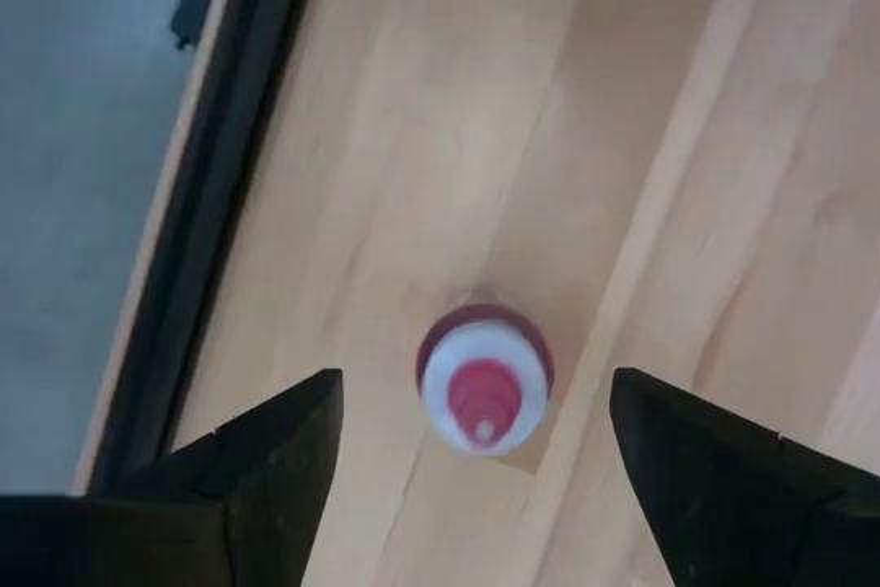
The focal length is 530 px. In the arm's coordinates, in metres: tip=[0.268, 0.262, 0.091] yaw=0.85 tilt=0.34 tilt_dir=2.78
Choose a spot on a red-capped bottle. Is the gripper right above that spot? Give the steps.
Red-capped bottle: pixel (483, 380)
Going straight down, the gripper lands at: (483, 391)
Offset right in the picture ≈ -0.001 m
Offset up in the picture ≈ 0.002 m
Picture right, in the arm's axes = (cos(yaw), sin(yaw)) = (cos(0.85), sin(0.85)) = (0.660, 0.751)
Picture up, in the arm's axes = (-sin(yaw), cos(yaw)) = (-0.751, 0.660)
Move = offset right × picture right + offset up × picture up = -0.001 × (0.660, 0.751) + 0.002 × (-0.751, 0.660) = (-0.002, 0.001) m
New position = tip + move = (0.268, 0.262) + (-0.002, 0.001) = (0.266, 0.263) m
Distance to move = √((-0.002)² + 0.001²) = 0.002 m
Lined up (within 0.02 m)? 0.002 < 0.02, so yes
